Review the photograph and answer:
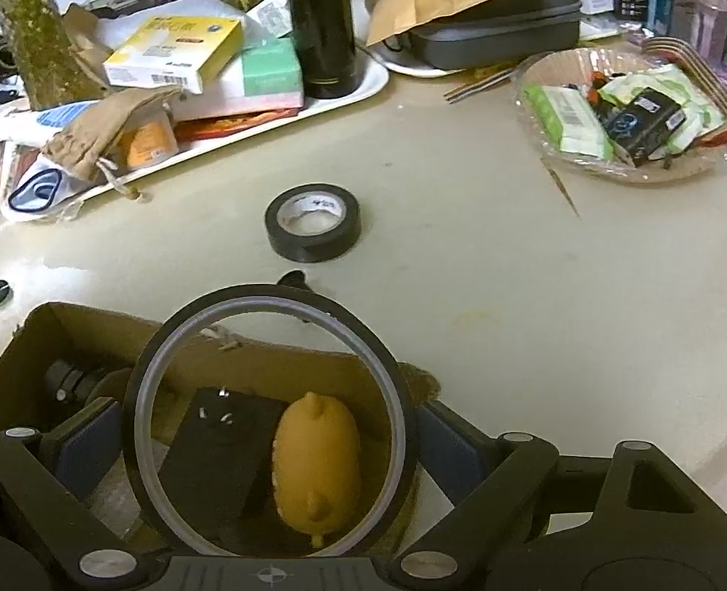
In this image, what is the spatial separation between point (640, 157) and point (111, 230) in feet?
1.569

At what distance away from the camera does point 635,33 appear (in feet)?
1.907

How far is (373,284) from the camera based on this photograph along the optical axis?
38.8 centimetres

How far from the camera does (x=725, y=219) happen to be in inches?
16.08

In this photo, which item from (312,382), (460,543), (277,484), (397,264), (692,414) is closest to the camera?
(460,543)

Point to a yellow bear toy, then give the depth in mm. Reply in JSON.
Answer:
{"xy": [318, 460], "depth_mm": 243}

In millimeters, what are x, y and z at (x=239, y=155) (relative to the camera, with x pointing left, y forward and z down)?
(118, 509, -136)

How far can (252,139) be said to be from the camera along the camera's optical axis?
20.65 inches

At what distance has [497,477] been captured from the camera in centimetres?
8.2

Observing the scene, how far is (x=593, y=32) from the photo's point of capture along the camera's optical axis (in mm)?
627

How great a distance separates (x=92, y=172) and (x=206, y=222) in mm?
117

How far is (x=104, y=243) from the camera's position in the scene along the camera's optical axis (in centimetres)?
44.0

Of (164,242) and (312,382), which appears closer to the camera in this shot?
(312,382)

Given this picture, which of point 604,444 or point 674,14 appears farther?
point 674,14

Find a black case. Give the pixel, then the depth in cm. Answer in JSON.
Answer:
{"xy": [215, 448], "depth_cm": 27.0}

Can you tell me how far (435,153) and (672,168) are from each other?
0.740ft

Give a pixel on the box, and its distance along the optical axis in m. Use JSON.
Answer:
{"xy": [58, 326], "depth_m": 0.296}

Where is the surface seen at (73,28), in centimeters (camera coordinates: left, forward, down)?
(34.2, 54.1, -32.8)

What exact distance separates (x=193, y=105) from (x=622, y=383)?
0.450 metres

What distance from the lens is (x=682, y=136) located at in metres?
0.436
